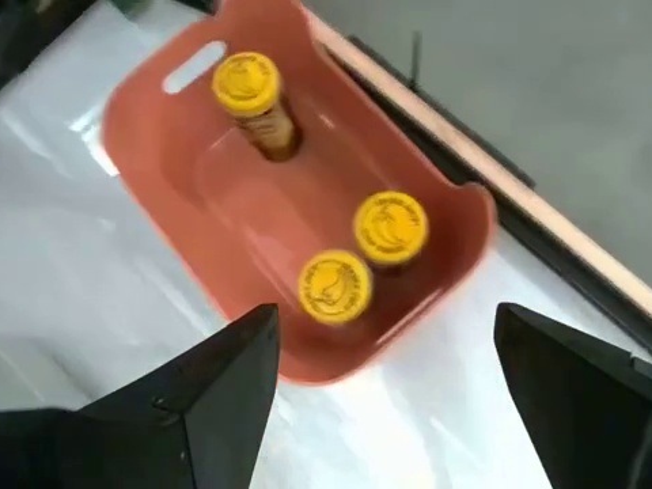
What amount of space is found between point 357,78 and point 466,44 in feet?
3.82

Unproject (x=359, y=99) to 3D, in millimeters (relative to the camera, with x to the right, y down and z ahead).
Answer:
(29, -124, 376)

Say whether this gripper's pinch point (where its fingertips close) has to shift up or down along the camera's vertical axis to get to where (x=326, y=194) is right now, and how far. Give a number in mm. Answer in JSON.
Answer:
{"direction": "up", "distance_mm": 67}

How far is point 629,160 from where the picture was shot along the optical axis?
4.178ft

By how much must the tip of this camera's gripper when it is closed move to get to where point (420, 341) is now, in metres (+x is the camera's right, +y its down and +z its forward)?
(0.068, 0.068, 0.279)

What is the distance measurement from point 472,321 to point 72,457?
0.38 metres

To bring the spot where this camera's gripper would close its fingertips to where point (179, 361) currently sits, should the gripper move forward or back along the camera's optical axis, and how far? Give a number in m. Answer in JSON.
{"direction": "back", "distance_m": 0.033}

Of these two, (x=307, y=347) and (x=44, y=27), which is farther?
(x=44, y=27)

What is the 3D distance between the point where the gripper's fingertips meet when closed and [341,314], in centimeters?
17.9

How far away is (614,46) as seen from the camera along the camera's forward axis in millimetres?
1342

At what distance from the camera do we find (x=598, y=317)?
369 millimetres

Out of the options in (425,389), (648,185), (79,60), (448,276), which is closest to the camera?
(448,276)

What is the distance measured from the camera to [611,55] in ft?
4.39

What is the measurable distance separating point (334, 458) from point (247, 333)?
1.119ft

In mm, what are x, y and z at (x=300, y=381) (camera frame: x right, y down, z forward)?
(-16, 89, 287)

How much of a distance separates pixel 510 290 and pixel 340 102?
0.23m

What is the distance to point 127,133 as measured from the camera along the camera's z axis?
35.5 cm

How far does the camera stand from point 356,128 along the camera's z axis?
0.41 m

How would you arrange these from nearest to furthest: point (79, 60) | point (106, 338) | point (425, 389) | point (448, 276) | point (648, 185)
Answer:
point (448, 276) < point (425, 389) < point (106, 338) < point (79, 60) < point (648, 185)

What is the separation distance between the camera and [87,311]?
0.44m

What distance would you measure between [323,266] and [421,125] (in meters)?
0.21

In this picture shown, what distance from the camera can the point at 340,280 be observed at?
0.29 metres

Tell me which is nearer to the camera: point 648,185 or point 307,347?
point 307,347

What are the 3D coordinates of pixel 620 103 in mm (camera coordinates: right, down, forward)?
(914, -437, 1308)

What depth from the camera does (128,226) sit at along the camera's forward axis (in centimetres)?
45.4

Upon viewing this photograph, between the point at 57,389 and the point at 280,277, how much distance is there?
9.39 inches

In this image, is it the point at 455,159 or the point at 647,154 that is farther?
the point at 647,154
